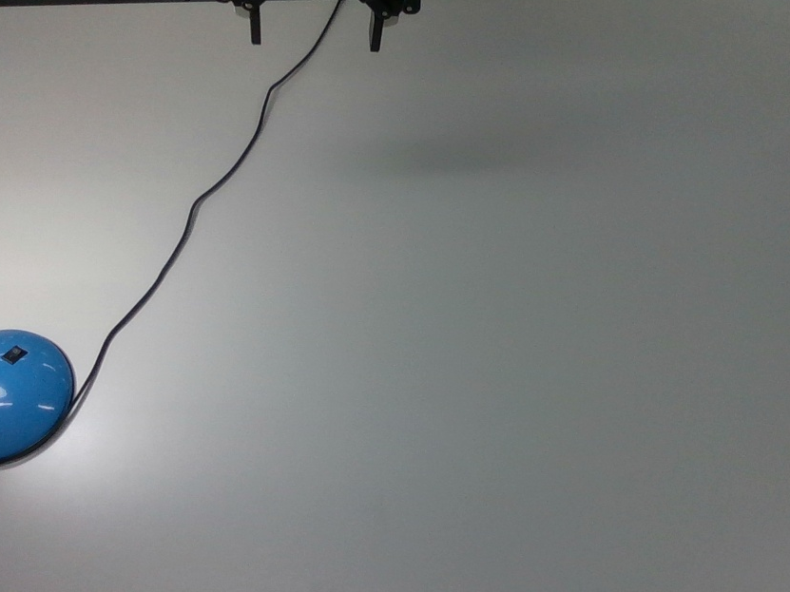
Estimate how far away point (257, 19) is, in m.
0.63
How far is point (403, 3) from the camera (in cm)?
62.7
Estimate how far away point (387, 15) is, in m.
0.64
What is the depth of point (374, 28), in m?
0.65
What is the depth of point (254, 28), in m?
0.64
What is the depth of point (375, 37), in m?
0.66
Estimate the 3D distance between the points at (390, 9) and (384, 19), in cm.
1.7
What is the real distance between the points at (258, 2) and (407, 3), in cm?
10.9
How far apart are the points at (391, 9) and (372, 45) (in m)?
0.04
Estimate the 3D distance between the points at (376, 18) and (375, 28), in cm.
0.9
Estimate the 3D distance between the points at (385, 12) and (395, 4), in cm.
1.0
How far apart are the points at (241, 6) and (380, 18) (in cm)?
10.3
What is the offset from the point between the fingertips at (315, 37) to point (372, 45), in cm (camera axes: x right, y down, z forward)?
4.5, 0.7, -0.4
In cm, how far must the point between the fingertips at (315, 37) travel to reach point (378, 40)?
5.2
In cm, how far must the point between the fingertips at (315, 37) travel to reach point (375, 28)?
5.3
